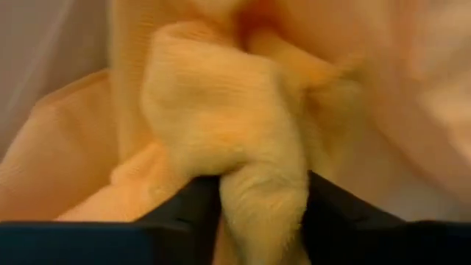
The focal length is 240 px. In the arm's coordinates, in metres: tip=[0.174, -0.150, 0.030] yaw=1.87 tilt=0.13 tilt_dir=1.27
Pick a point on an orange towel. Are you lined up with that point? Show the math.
Orange towel: pixel (257, 221)
Going straight down, the gripper lands at: (259, 176)
Offset right in the image ≈ -0.006 m
Offset up in the image ≈ 0.006 m (measured parallel to the ground, though from here the point appears below the landing spot)
Image right, in the arm's axes = (cos(yaw), sin(yaw)) = (cos(1.87), sin(1.87)) = (-0.295, 0.956)
Image up, in the arm's axes = (-sin(yaw), cos(yaw)) = (-0.956, -0.295)
Move = offset right × image right + offset up × image up = -0.006 × (-0.295, 0.956) + 0.006 × (-0.956, -0.295) = (-0.004, -0.008) m
Target = tip + move = (0.174, -0.150) + (-0.004, -0.008) = (0.170, -0.158) m
Length of the move = √((-0.004)² + (-0.008)²) = 0.009 m
Lined up (within 0.02 m)? 0.009 < 0.02, so yes
